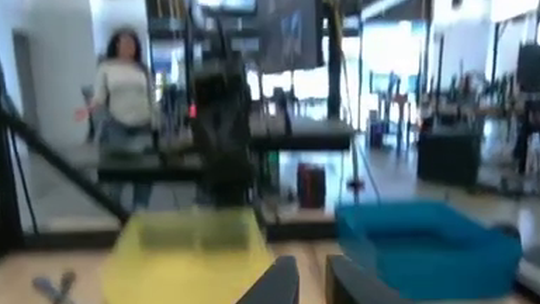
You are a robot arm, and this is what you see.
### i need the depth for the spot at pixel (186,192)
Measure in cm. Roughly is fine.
~119 centimeters

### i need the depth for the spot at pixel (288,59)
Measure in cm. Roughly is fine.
~126 centimeters

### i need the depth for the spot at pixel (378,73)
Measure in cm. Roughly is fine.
~522 centimeters

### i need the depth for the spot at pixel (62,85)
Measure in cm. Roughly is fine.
~480 centimeters

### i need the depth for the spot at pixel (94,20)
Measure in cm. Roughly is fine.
~480 centimeters

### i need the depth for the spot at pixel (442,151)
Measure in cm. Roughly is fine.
~471 centimeters

